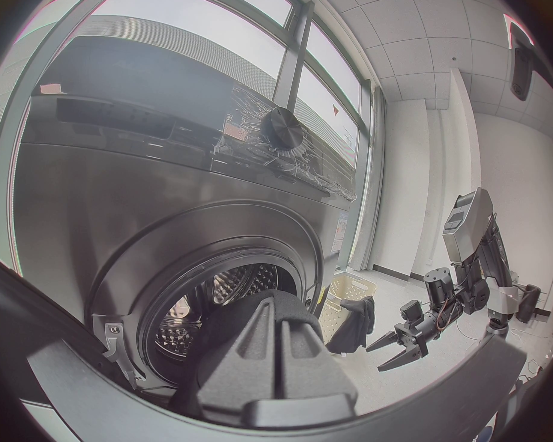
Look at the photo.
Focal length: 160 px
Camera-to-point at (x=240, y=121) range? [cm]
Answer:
~15.2 centimetres
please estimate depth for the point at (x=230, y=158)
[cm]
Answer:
~15.7 centimetres
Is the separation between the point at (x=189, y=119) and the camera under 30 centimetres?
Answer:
yes
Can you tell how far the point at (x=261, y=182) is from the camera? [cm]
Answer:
~19.3 centimetres
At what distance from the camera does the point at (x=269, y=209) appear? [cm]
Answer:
~21.8 centimetres
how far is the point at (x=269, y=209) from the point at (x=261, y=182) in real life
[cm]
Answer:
~4.2 centimetres
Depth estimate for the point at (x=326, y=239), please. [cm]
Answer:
~34.4 centimetres
